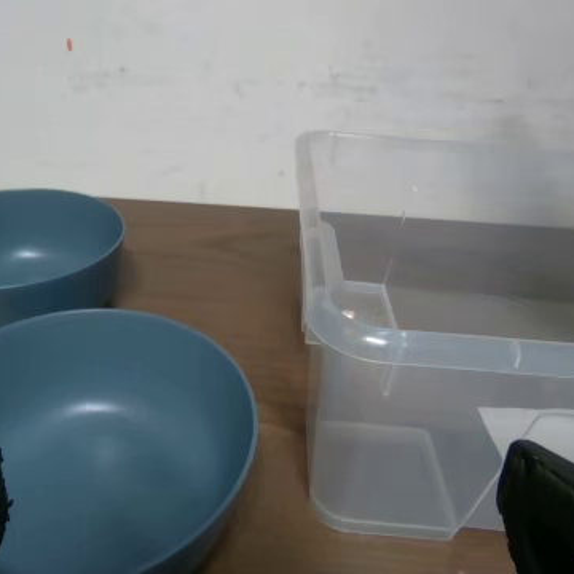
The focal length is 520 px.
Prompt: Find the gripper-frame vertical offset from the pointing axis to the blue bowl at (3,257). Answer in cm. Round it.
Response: Go 11 centimetres down.

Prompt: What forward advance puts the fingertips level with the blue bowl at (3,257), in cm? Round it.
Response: 36 centimetres ahead.

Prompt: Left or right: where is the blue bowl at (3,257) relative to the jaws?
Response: My answer: left.

